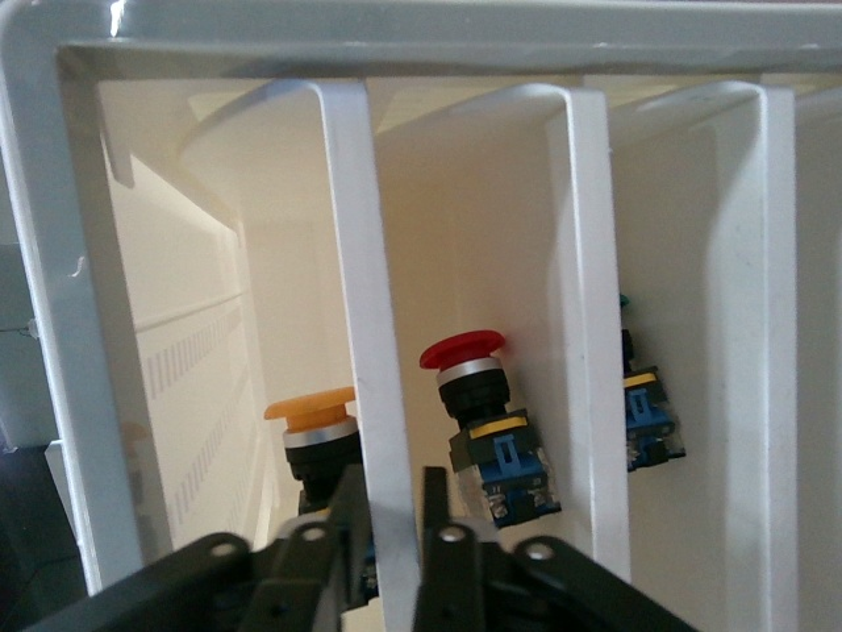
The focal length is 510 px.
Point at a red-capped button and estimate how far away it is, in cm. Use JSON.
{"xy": [471, 345], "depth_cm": 21.8}
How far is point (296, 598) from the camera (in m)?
0.092
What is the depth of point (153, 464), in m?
0.126
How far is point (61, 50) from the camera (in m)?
0.102
